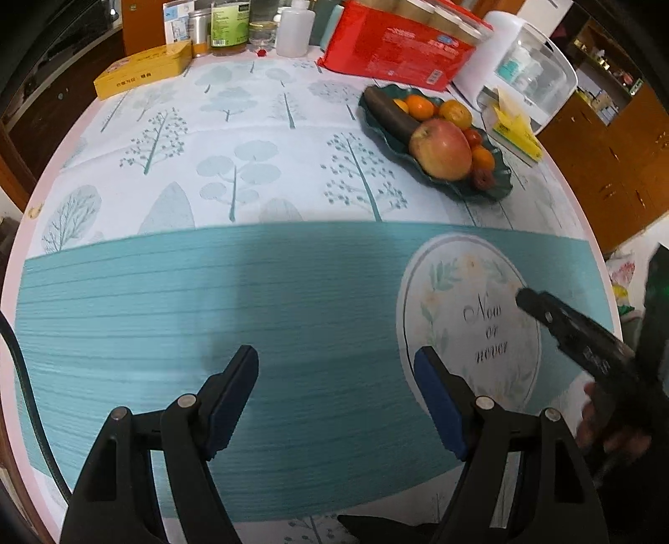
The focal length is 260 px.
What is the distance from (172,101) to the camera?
23.9 cm

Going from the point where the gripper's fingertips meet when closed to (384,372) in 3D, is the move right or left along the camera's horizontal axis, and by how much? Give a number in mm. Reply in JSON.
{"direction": "right", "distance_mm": 38}

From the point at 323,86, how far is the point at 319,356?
37.2 cm

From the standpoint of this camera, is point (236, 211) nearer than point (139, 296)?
No

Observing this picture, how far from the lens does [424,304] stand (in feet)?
0.679

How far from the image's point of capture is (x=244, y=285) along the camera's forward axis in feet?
0.586

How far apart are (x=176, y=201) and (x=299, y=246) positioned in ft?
0.397

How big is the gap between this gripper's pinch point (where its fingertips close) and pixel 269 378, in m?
0.059

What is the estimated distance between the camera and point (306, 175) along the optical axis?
22.8 centimetres

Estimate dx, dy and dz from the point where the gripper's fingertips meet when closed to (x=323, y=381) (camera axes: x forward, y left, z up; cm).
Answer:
(3.7, 0.6, -3.2)

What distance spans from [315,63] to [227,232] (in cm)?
39.6

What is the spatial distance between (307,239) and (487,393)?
213 millimetres

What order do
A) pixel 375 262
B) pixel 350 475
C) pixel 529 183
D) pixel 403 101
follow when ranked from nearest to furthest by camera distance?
pixel 350 475 → pixel 375 262 → pixel 403 101 → pixel 529 183

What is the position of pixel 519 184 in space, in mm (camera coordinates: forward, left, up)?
(339, -327, 174)

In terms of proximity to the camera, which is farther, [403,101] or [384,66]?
[384,66]

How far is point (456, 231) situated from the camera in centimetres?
24.8

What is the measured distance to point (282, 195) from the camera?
21.4cm

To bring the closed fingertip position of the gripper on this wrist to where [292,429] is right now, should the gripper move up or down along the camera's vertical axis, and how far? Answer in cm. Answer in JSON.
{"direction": "down", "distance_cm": 6.3}

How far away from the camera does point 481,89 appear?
1.190 feet

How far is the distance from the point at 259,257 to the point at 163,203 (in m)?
0.109

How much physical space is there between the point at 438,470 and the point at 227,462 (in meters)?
0.164

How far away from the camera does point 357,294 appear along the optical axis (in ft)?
0.644

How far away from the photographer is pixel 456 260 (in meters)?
0.233

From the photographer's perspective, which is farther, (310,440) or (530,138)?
(530,138)

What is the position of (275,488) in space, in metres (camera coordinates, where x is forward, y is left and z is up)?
(0.132, 0.039, -0.140)

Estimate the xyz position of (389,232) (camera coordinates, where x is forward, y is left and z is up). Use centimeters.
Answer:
(22.5, -5.1, 4.7)

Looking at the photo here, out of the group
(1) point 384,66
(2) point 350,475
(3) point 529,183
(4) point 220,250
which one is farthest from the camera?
(3) point 529,183
